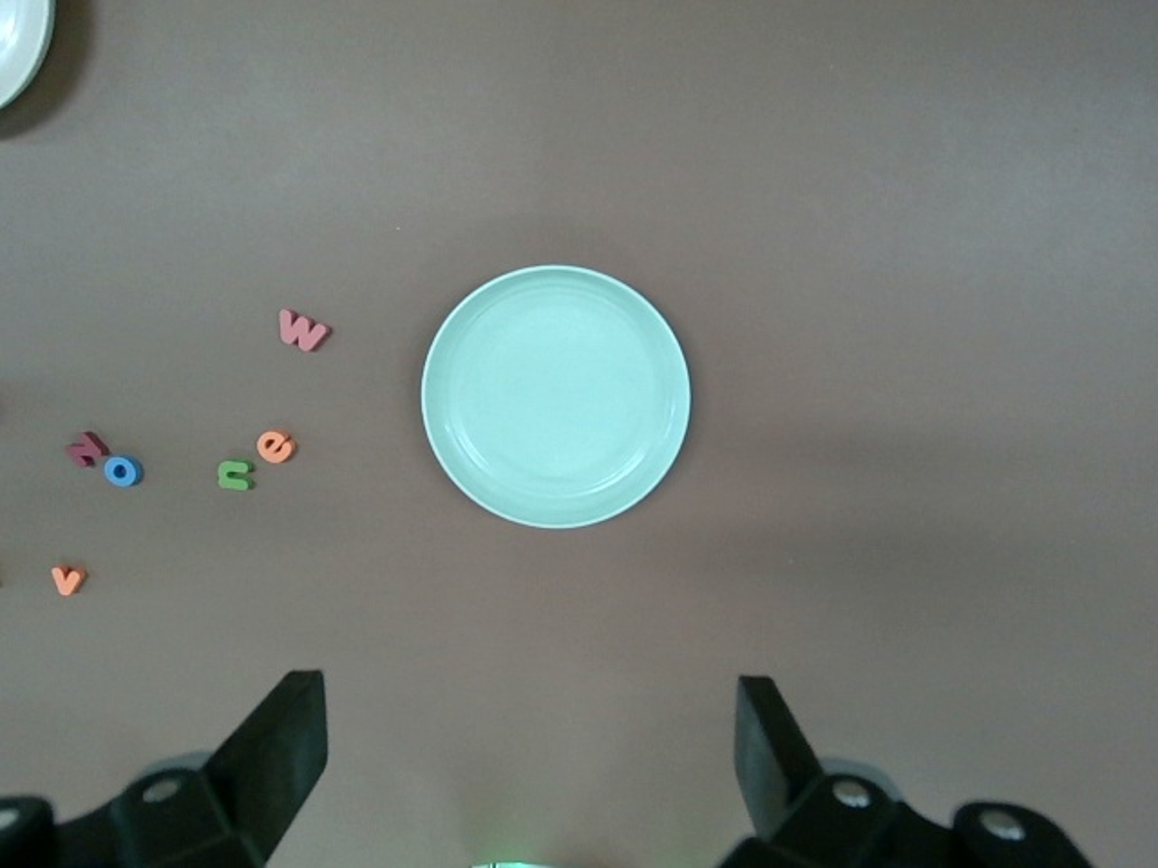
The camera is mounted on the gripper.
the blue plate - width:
19.8 centimetres
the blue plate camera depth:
53.6 centimetres
